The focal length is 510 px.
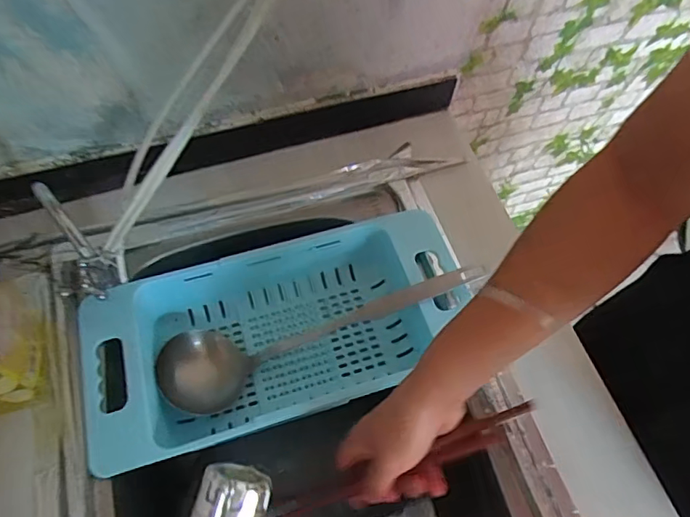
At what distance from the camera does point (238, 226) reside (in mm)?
582

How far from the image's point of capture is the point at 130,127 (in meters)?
0.540

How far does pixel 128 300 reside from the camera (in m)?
0.527

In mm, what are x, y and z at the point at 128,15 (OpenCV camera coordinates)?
(-186, -208, 440)

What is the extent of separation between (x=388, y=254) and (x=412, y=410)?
0.805 feet

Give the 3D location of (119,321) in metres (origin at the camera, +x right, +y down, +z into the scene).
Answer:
(-0.229, 0.064, 0.519)

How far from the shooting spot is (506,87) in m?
0.702

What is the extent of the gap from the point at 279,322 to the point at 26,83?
34.1 centimetres

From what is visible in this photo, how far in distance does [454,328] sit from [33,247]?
45.2 centimetres

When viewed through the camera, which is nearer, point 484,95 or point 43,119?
point 43,119

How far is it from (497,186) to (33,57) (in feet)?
2.460

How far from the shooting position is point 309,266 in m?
0.600

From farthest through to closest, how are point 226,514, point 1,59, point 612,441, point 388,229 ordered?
point 388,229
point 612,441
point 1,59
point 226,514

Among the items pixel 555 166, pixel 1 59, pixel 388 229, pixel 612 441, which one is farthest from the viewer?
pixel 555 166

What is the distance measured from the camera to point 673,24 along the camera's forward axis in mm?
707

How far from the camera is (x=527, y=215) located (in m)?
1.090

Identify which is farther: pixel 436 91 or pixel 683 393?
pixel 436 91

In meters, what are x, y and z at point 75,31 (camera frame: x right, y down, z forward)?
(-0.228, -0.192, 0.433)

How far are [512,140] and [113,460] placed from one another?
711 mm

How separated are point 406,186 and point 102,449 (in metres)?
0.418

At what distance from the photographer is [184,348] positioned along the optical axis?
54.8 centimetres

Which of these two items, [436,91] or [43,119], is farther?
[436,91]

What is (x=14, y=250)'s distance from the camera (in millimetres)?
546
